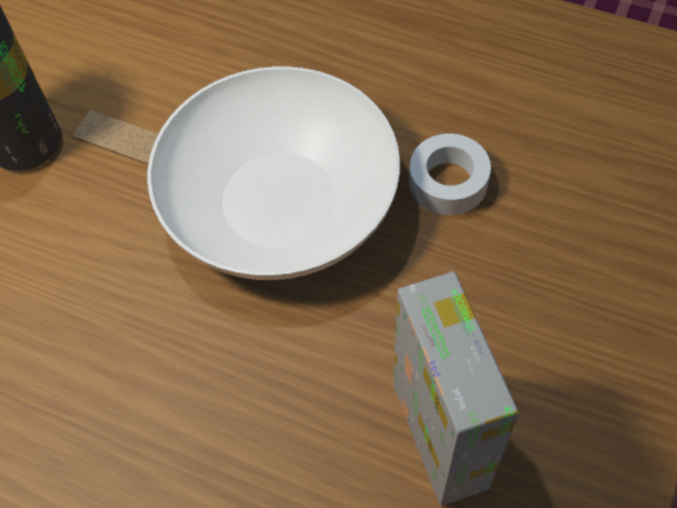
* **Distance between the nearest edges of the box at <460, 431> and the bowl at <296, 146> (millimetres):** 74
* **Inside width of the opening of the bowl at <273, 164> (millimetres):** 158
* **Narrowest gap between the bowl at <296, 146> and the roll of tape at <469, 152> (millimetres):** 17
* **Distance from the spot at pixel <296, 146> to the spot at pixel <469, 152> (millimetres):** 120
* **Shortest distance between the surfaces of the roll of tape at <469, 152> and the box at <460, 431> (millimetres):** 114
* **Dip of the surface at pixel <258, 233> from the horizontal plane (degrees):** 0
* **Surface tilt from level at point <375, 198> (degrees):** 42
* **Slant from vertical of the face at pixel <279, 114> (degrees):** 54
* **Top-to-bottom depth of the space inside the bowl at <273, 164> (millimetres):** 40
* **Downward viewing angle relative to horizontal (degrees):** 60
